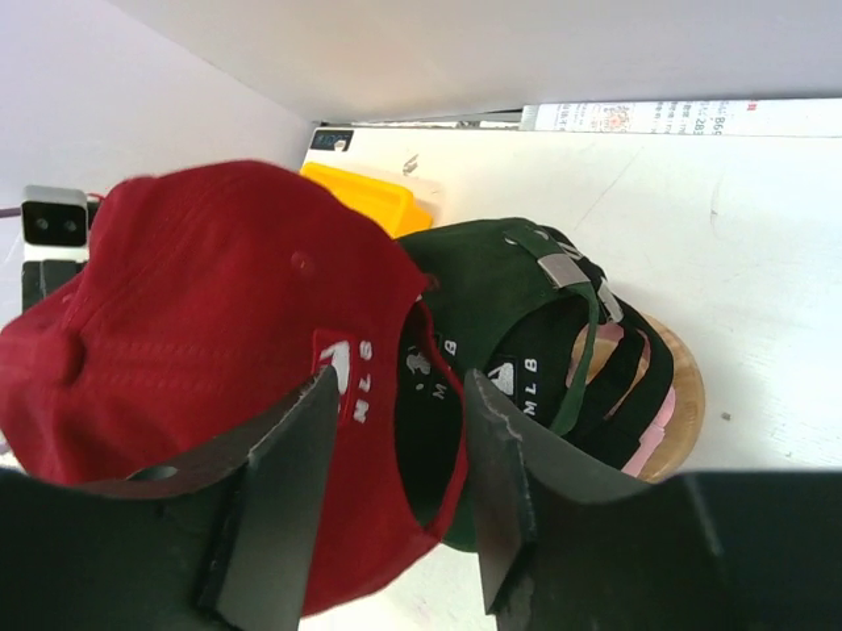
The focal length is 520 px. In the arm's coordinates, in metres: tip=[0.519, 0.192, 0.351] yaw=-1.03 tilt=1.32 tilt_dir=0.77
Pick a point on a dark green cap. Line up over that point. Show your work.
Dark green cap: pixel (488, 296)
Where the gripper would land: (606, 435)
Error right in the picture ≈ -0.024 m
Error up in the picture ≈ 0.060 m
Picture right, in the arm's axes = (cos(yaw), sin(yaw)) = (cos(-1.03), sin(-1.03)) = (0.515, -0.857)
Picture up, in the arm's axes = (-sin(yaw), cos(yaw)) = (0.857, 0.515)
Move = error right · picture right + error up · picture up = -0.024 · (0.515, -0.857) + 0.060 · (0.857, 0.515) = (0.039, 0.051) m
Target = tip + move = (0.519, 0.192) + (0.039, 0.051) = (0.558, 0.243) m
Distance to move = √(0.039² + 0.051²) = 0.064 m
Lined up to begin with (within 0.02 m)? 0.064 ≥ 0.02, so no
